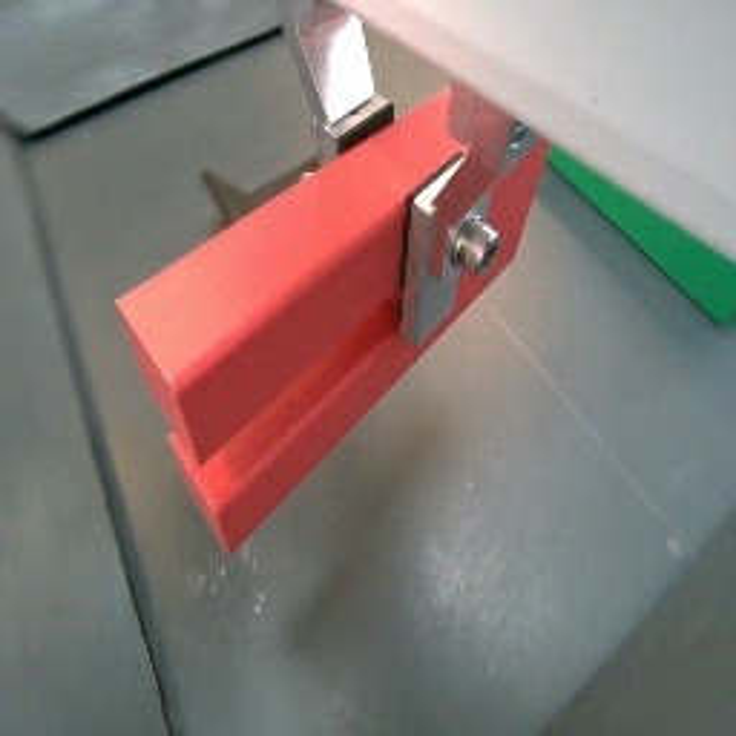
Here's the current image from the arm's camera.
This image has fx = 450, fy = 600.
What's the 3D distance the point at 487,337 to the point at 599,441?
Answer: The segment joining the point at 487,337 and the point at 599,441 has a length of 8.1cm.
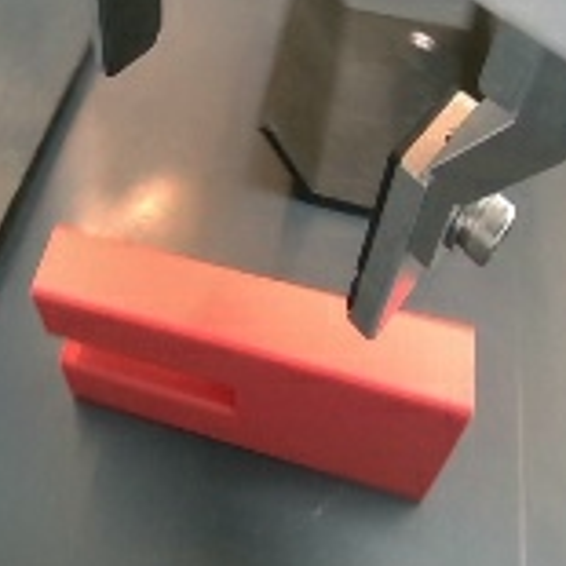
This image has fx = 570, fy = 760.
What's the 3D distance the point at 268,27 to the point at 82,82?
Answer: The segment joining the point at 268,27 and the point at 82,82 has a length of 12.0cm.
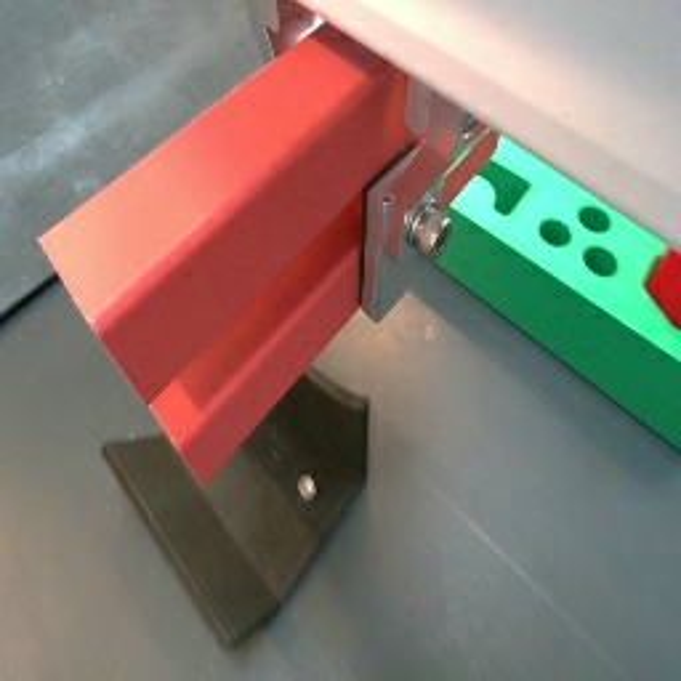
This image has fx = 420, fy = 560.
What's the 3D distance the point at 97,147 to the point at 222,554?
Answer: The segment joining the point at 97,147 and the point at 222,554 has a length of 30.4cm.
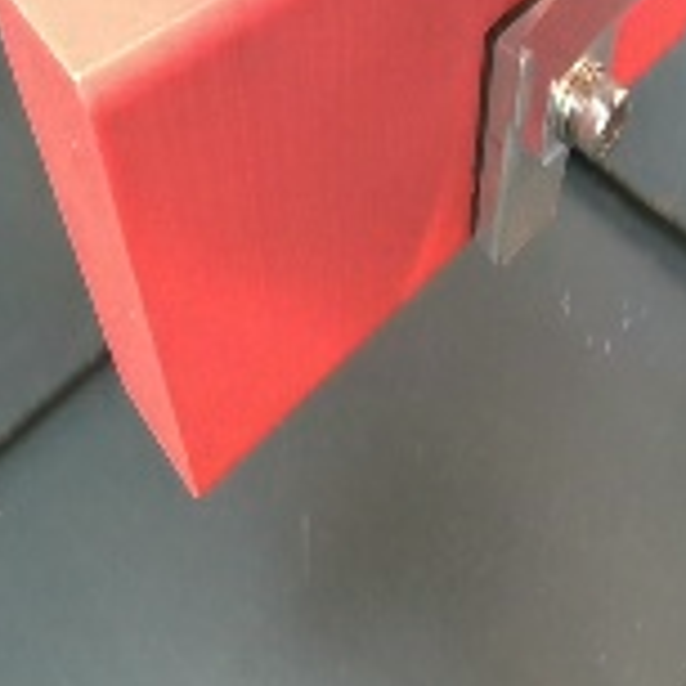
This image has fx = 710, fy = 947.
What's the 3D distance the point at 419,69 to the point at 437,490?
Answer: The segment joining the point at 419,69 and the point at 437,490 has a length of 15.0cm.
